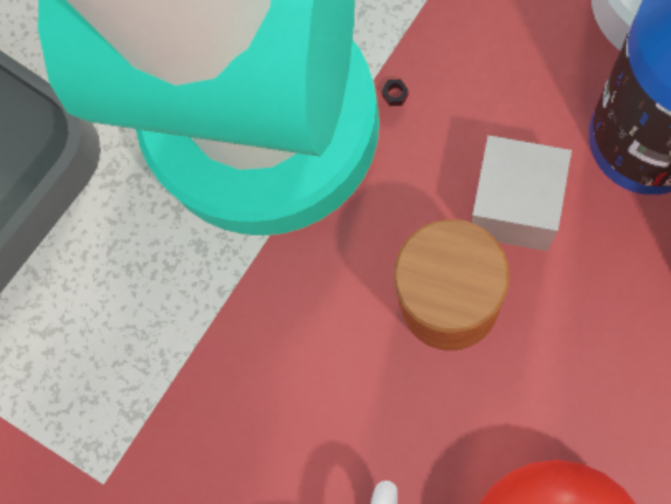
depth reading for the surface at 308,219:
18 inches
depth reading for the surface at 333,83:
15 inches
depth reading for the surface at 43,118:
19 inches
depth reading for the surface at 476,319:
15 inches
